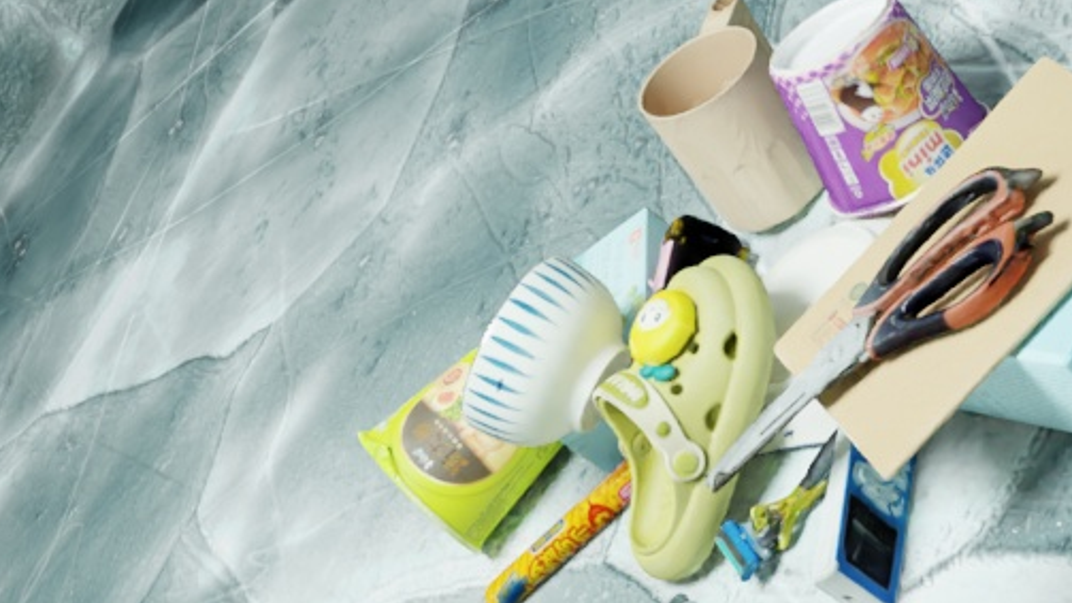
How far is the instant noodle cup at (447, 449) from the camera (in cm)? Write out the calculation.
Endpoints: (409, 398), (511, 513)
Real size ≈ 10.0 cm
Apparent size = √((511 - 409)² + (513 - 398)²) = 154 px
Focal length ≈ 1960 px
Depth = focal length × real size / apparent size = 1960 × 10.0 / 154 = 127.3 cm
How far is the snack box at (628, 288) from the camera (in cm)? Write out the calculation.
Endpoints: (648, 209), (600, 472)
Real size ≈ 17.2 cm
Apparent size = √((648 - 600)² + (472 - 209)²) = 267 px
Depth = focal length × real size / apparent size = 1960 × 17.2 / 267 = 126.3 cm
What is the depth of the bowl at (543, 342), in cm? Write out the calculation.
Endpoints: (588, 272), (496, 440)
Real size ≈ 11.3 cm
Apparent size = √((588 - 496)² + (440 - 272)²) = 192 px
Depth = focal length × real size / apparent size = 1960 × 11.3 / 192 = 115.4 cm
